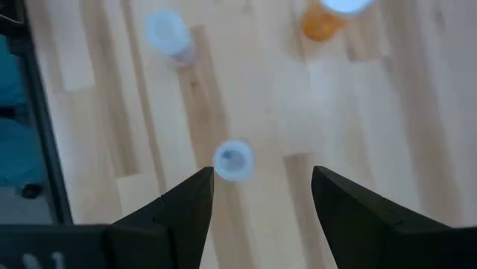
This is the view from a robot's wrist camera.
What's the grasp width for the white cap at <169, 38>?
32 millimetres
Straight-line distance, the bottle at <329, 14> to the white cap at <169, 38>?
133 millimetres
